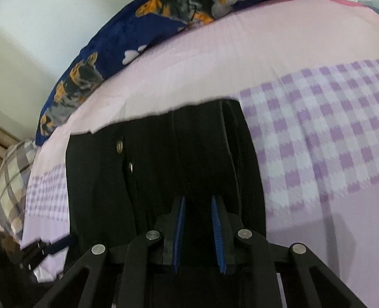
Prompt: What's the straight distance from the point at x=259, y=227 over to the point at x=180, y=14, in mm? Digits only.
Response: 374

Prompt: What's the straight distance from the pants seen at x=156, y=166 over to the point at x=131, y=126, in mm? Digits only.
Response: 49

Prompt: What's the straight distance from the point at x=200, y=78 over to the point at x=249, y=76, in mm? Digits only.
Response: 69

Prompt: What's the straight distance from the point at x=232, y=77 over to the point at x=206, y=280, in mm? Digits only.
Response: 209

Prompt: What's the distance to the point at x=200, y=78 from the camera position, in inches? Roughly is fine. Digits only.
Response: 9

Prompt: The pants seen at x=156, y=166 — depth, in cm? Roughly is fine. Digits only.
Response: 13

